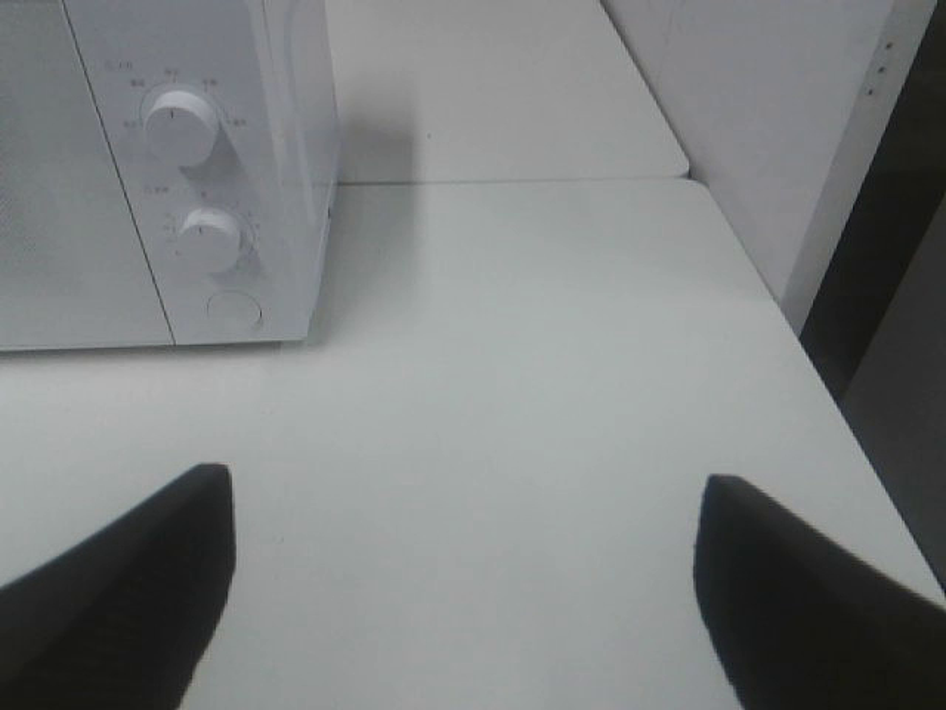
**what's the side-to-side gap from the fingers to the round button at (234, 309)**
Left 155 millimetres.

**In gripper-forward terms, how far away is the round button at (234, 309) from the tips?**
Roughly 379 millimetres.

